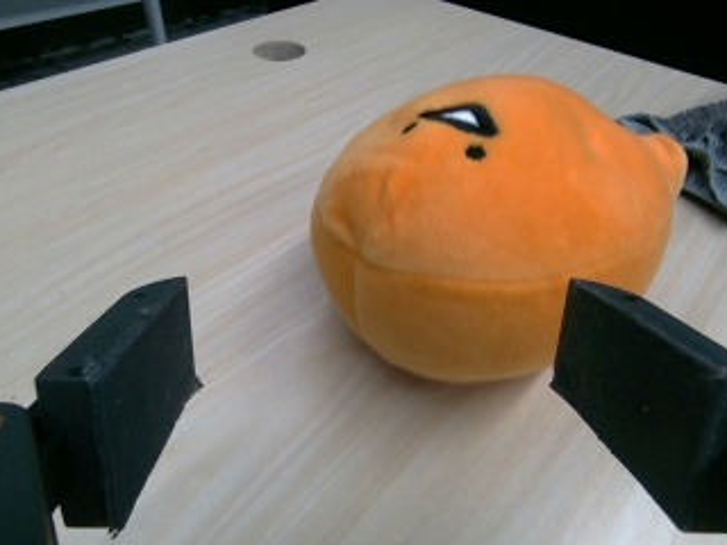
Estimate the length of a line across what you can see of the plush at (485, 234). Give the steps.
Physical size ≈ 11.5 cm
Edges: (419, 375), (556, 85)
Apparent size = sqrt((556 - 419)^2 + (375 - 85)^2) = 321 px
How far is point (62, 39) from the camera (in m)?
2.00
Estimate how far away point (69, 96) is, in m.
0.39
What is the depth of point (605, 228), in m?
0.15
